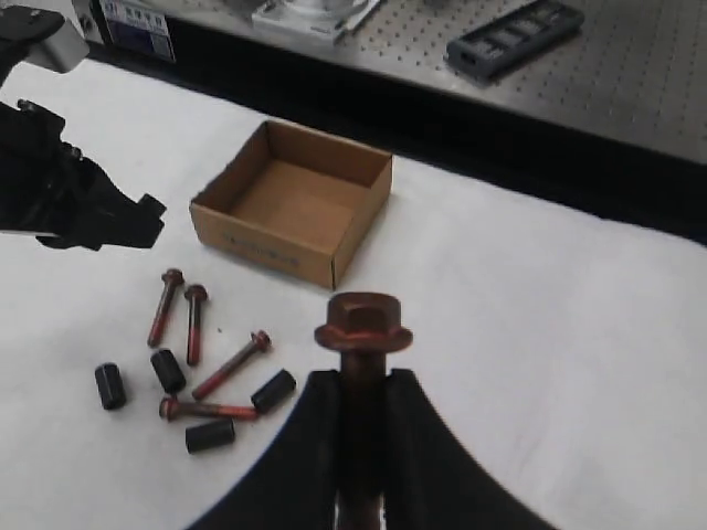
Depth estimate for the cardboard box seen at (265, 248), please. 500 millimetres.
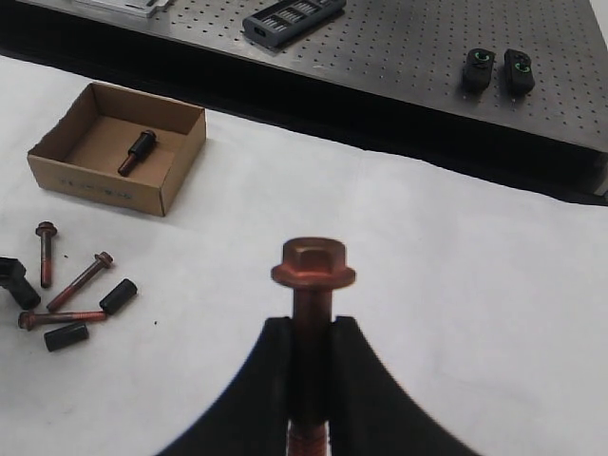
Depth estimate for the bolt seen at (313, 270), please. 105 millimetres.
